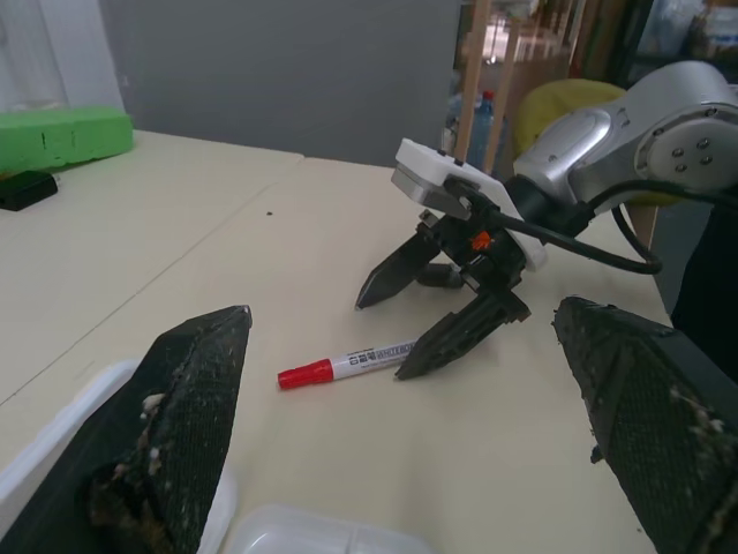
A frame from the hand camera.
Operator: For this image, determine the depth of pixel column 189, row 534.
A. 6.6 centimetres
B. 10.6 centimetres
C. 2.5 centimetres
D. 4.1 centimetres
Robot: A.
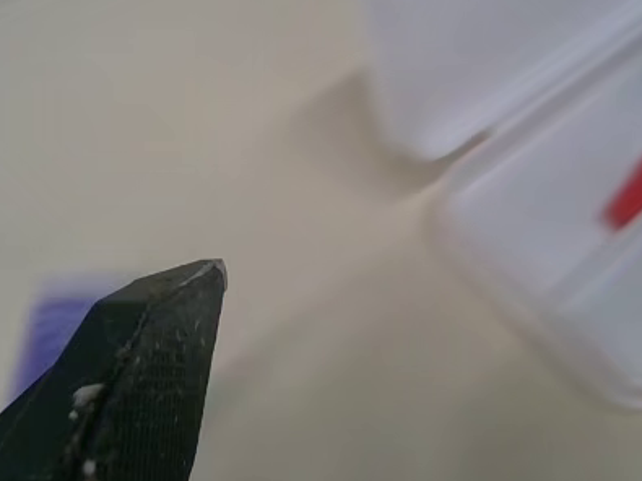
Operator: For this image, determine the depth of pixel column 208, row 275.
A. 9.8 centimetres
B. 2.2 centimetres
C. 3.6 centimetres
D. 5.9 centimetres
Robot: A.
